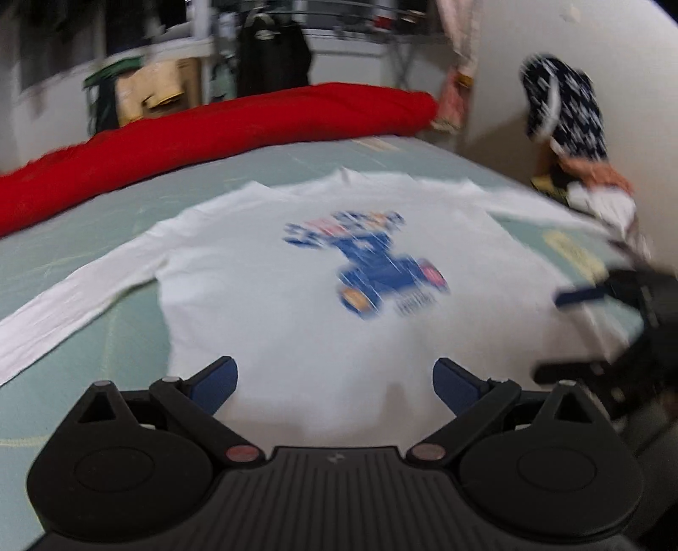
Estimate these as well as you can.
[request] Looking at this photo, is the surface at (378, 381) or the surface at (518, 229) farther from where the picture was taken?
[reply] That would be the surface at (518, 229).
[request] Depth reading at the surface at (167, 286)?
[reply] It's 27.0 centimeters away.
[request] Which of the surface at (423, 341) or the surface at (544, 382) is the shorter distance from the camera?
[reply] The closer one is the surface at (544, 382).
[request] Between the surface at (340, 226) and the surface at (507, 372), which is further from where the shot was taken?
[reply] The surface at (340, 226), I'd say.
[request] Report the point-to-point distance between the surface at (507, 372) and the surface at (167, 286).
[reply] roughly 30.4 centimeters
